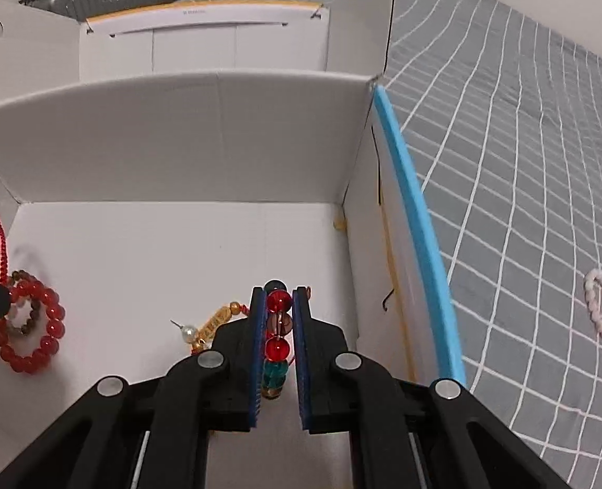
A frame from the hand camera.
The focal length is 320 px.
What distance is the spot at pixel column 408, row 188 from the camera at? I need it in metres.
I'd say 0.134 m.
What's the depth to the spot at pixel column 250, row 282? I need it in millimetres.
229 mm or so.
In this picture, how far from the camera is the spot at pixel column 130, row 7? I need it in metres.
Close to 0.519 m.
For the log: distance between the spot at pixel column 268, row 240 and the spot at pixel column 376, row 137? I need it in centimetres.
approx 11.7 cm
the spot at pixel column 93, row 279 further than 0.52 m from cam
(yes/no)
no
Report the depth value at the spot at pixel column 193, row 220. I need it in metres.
0.251 m, roughly.
